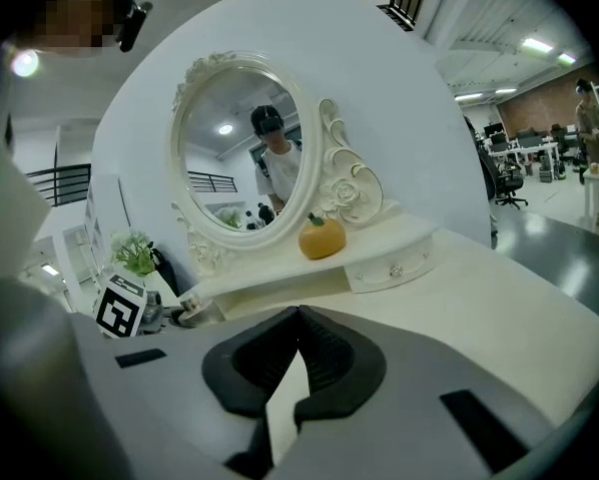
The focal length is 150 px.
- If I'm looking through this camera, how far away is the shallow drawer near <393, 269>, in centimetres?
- 23.5 centimetres.
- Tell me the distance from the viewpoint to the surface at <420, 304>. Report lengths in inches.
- Approximately 7.6 inches.
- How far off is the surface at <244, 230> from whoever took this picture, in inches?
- Somewhere near 17.6 inches.
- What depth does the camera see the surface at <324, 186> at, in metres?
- The camera is 0.341 metres from the surface at <324, 186>.
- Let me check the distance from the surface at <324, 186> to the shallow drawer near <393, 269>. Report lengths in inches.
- 9.1 inches or so.
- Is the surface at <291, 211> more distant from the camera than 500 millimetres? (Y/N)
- N
